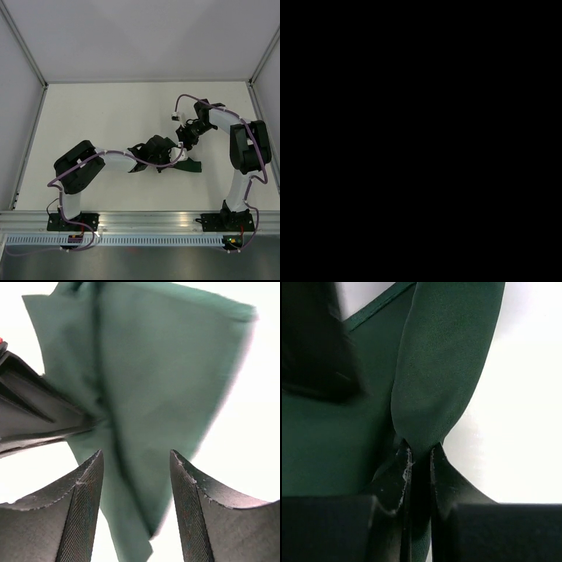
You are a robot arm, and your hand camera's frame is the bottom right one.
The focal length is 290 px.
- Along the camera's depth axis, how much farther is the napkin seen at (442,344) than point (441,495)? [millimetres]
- 58 millimetres
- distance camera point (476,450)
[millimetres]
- 162 millimetres
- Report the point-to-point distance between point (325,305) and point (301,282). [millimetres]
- 10 millimetres
